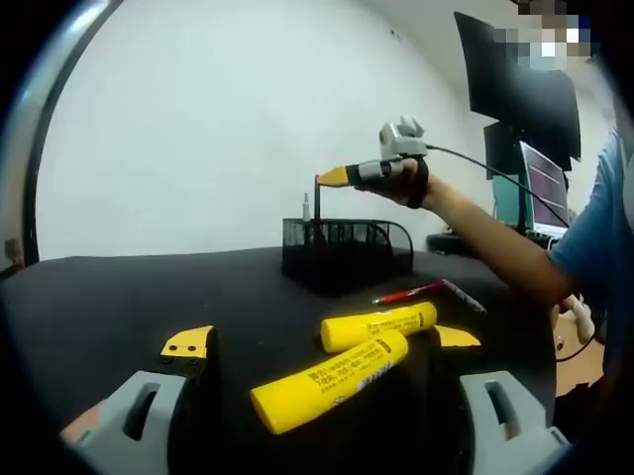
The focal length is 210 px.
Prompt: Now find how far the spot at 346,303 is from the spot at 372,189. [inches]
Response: 7.1 in.

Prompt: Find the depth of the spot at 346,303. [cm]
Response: 25.2 cm.

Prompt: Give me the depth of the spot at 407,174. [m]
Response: 0.293 m.

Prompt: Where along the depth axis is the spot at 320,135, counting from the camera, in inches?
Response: 27.6 in.

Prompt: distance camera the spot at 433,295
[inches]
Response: 10.4 in.

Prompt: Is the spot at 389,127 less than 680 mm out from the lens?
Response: Yes.

